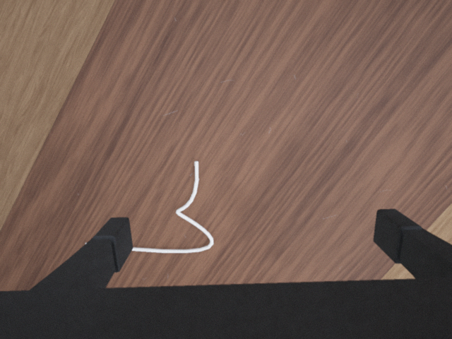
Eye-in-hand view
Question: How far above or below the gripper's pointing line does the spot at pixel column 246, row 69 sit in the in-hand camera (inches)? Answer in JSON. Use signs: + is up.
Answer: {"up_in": 3.3}

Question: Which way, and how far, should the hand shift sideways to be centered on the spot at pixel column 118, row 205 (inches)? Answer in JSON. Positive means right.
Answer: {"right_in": -6.7}

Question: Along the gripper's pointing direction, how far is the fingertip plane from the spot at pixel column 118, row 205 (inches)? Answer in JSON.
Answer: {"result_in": 11.0}

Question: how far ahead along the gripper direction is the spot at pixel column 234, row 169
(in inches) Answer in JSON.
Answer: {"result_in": 11.0}

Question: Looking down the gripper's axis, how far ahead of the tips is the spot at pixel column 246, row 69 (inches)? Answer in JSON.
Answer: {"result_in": 11.1}

